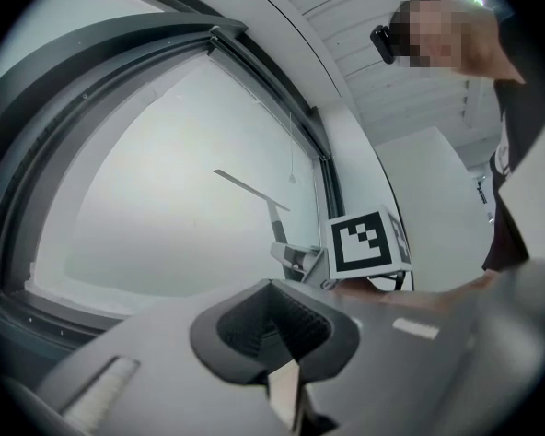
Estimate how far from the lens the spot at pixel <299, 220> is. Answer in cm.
50.8cm
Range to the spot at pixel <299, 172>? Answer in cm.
61.4cm
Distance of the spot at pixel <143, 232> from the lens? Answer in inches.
6.0in
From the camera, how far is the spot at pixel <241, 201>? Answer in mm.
311mm
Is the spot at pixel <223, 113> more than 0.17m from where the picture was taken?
Yes
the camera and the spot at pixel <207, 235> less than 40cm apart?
Yes
